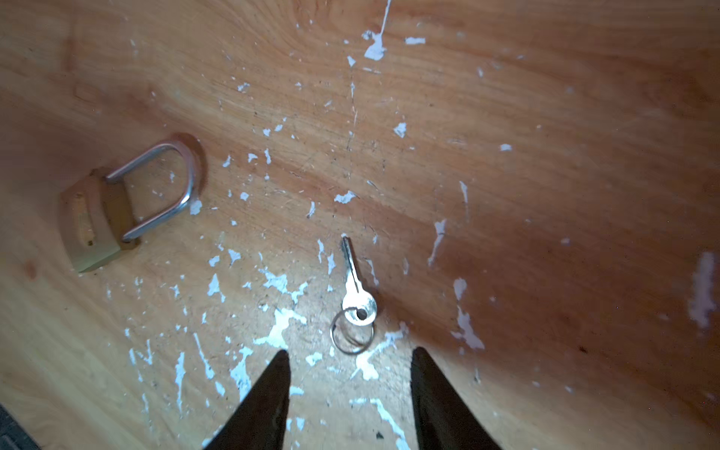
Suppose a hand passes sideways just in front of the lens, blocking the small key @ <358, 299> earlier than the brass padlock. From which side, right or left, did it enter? right
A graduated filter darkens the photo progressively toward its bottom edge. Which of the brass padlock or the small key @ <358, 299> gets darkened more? the small key
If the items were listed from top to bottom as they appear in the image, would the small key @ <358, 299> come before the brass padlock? no
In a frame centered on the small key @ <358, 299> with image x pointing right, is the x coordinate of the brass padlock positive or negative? negative
